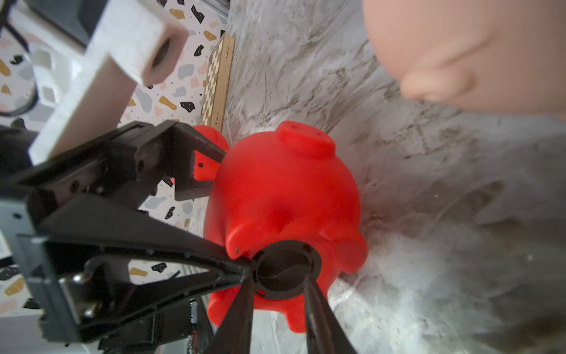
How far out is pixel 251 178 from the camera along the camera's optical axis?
0.10m

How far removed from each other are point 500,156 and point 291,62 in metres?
0.23

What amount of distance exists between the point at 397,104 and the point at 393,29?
90 millimetres

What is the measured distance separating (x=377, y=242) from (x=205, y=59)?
72.6 cm

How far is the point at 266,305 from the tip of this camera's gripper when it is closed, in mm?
37

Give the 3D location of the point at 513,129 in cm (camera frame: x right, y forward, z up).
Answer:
(11.1, 9.4, 2.0)

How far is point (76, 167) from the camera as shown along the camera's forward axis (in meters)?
0.10

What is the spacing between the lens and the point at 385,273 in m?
0.13

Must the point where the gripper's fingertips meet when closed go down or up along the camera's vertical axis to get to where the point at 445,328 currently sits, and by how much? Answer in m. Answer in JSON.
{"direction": "down", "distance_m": 0.023}

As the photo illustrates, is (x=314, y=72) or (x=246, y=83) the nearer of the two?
(x=314, y=72)

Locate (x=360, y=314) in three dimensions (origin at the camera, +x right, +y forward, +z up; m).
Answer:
(0.057, 0.139, -0.090)

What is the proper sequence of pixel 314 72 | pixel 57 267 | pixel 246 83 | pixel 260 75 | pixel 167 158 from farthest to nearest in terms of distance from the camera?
1. pixel 246 83
2. pixel 260 75
3. pixel 314 72
4. pixel 167 158
5. pixel 57 267

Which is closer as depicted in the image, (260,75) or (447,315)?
(447,315)

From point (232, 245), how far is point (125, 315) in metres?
0.06

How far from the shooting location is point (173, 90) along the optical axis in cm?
62.1

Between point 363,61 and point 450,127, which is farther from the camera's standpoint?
point 363,61

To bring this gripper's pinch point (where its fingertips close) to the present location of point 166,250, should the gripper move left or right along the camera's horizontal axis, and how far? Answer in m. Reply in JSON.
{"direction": "left", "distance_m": 0.047}

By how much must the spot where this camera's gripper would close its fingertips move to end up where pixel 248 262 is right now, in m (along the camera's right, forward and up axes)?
(-0.016, 0.005, 0.010)

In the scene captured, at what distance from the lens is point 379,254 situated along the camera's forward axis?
13.5 cm

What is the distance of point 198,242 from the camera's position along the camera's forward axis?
0.301 feet

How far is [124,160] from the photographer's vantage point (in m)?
0.12

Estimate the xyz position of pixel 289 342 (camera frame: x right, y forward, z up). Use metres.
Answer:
(0.010, 0.190, -0.149)

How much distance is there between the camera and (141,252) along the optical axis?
8.0 centimetres

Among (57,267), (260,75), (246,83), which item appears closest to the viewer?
(57,267)

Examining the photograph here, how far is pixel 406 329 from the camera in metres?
0.12

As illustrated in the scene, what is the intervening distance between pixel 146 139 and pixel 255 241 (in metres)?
0.10

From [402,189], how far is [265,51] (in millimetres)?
313
